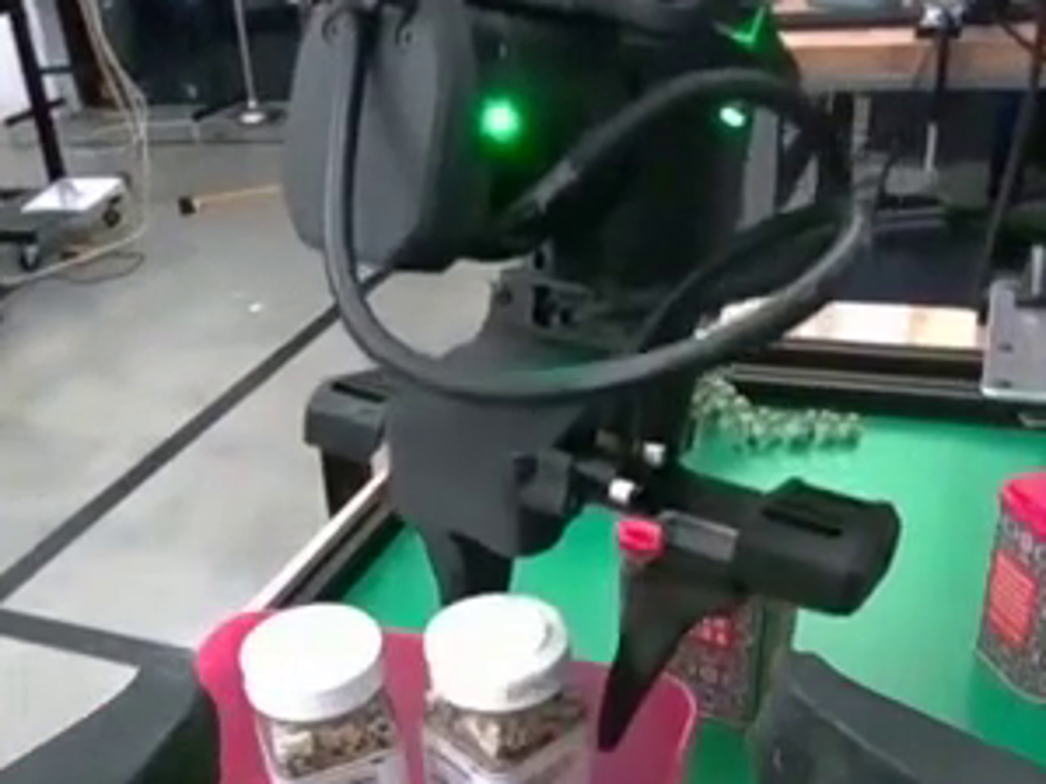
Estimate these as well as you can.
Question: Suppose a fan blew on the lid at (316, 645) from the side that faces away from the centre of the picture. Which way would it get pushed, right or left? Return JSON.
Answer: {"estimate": "right"}

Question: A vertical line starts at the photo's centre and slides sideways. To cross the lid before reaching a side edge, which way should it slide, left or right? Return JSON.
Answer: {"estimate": "left"}

